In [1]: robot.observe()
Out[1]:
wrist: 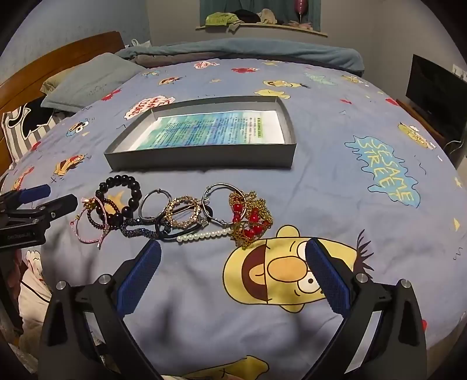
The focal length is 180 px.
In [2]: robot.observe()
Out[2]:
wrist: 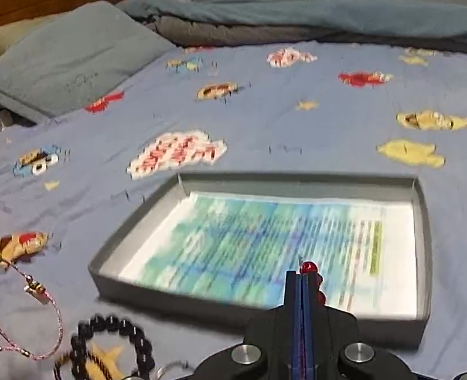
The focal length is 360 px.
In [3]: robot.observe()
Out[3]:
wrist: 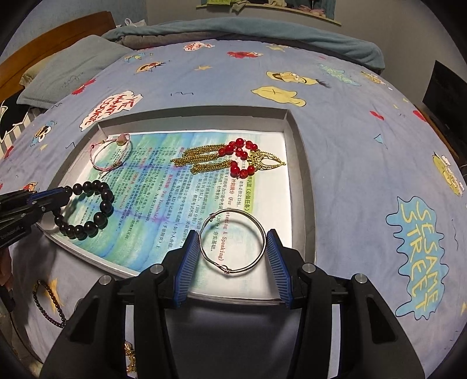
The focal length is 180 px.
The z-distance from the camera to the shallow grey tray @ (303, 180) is 136 millimeters.
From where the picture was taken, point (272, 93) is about 288 millimeters away.
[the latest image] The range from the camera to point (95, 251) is 130 millimeters.
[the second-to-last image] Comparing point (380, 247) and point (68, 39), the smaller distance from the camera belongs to point (380, 247).
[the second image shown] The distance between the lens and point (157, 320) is 296 millimeters.
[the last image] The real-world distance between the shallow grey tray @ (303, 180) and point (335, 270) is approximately 79 millimeters.
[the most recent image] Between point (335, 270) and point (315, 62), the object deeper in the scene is point (315, 62).
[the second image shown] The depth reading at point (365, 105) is 633 millimeters.
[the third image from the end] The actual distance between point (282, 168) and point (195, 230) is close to 133 millimeters.
